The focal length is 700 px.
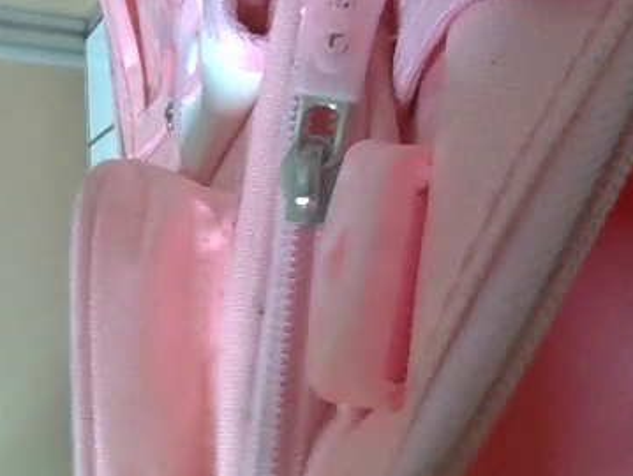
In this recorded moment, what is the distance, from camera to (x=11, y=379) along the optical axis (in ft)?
2.149

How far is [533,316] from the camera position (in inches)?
2.71

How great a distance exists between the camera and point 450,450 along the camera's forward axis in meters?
0.066

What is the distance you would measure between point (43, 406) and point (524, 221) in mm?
683

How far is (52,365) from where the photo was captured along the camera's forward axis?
0.674 m

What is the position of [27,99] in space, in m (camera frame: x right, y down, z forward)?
(-0.292, -0.140, 0.691)

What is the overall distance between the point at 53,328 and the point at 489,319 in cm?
67.5

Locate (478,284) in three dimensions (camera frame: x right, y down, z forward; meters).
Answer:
(0.016, 0.005, 0.071)

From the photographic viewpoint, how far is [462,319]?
0.070 m

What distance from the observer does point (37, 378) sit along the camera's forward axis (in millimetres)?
667

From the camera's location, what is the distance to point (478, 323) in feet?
0.228

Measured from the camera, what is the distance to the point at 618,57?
0.238 feet

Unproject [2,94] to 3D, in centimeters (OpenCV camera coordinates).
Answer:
(-31.2, -14.3, 67.9)

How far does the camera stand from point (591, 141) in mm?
72
